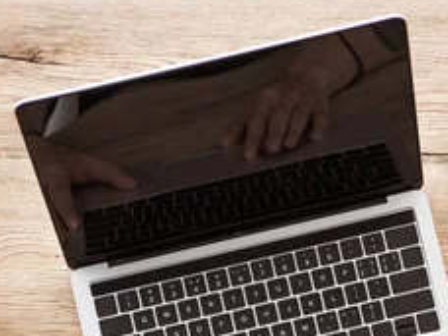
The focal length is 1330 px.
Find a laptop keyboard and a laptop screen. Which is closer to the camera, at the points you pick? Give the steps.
Laptop keyboard: at (266, 309), depth ≈ 109.4 cm
Laptop screen: at (228, 144), depth ≈ 99.0 cm
Compare the depths: 99.0 < 109.4
Answer: laptop screen
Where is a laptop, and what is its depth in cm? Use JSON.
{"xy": [252, 250], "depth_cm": 109.6}
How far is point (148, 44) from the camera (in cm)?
114.2
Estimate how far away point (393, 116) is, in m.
1.001
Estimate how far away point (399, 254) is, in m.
1.096
